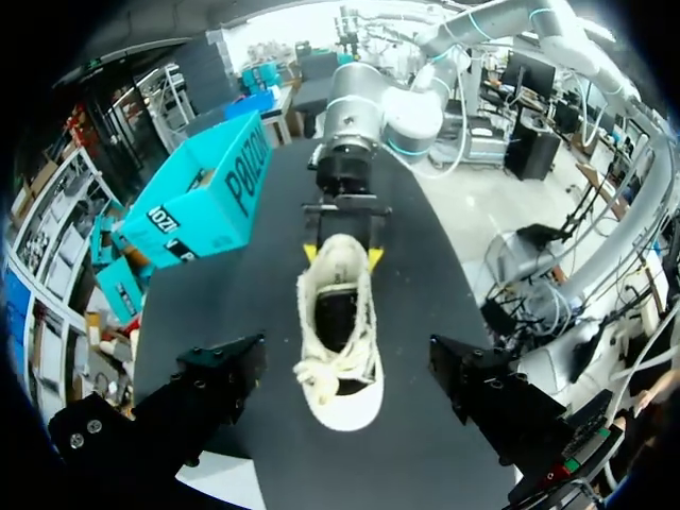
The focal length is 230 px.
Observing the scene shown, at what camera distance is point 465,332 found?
27.6 centimetres

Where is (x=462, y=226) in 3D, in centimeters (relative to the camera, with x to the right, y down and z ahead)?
(74.3, -22.2, 129.5)

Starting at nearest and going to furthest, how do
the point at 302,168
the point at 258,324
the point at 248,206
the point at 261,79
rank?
the point at 258,324 → the point at 248,206 → the point at 302,168 → the point at 261,79

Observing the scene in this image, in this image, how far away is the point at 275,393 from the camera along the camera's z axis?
0.260 metres

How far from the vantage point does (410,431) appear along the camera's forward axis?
21.3 cm

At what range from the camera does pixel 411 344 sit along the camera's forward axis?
0.915 ft

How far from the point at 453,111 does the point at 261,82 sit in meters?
1.785

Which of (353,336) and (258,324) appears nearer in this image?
(353,336)

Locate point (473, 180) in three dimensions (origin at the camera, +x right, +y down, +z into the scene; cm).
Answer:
(104.2, -67.0, 155.5)

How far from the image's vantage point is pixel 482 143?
1.452m

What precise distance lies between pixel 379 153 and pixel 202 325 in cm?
57.3

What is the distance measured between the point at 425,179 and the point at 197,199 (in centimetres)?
164.8

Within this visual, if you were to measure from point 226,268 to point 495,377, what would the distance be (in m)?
0.439

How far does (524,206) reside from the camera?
4.428 feet

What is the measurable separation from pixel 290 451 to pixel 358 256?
292 mm

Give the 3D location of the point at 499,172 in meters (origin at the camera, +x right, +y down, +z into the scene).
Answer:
(1.412, -0.819, 1.602)

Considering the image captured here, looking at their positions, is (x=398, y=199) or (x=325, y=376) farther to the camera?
(x=398, y=199)

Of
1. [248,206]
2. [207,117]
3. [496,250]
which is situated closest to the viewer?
[248,206]

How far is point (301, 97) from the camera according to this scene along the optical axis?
3.618 ft

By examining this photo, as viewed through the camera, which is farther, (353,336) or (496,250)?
(496,250)

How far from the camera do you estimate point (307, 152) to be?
1.951ft

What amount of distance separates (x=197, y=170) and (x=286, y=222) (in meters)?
0.463

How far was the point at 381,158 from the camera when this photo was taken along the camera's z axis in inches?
20.85
